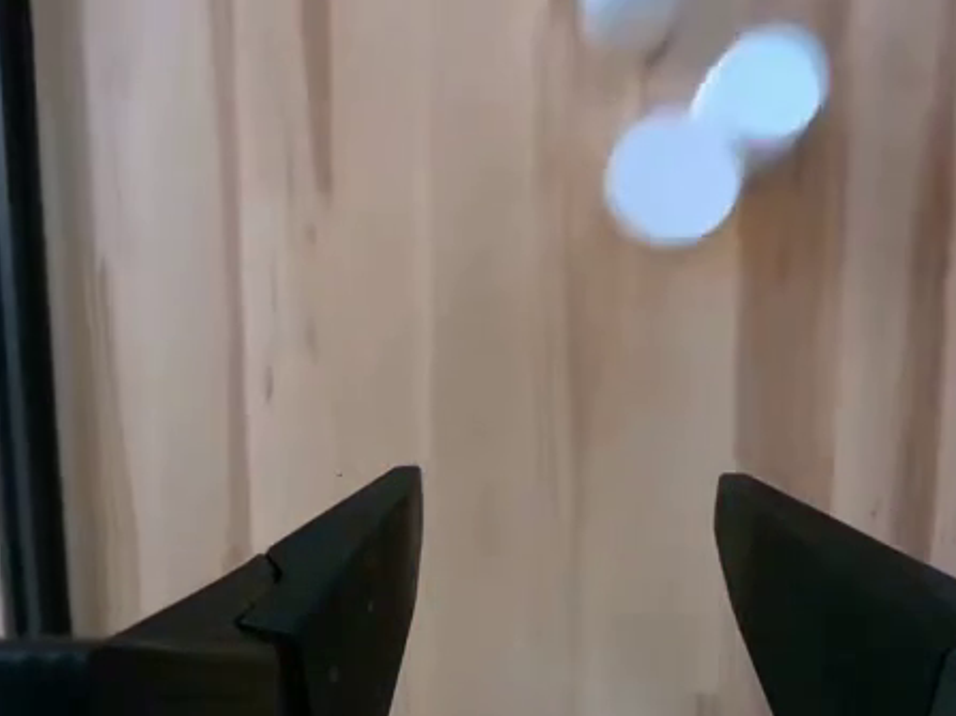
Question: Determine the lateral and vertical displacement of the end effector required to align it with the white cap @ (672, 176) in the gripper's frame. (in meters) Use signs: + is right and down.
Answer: (0.041, -0.043)

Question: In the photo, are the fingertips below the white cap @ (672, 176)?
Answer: yes

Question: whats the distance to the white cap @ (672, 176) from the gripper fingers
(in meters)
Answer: 0.159

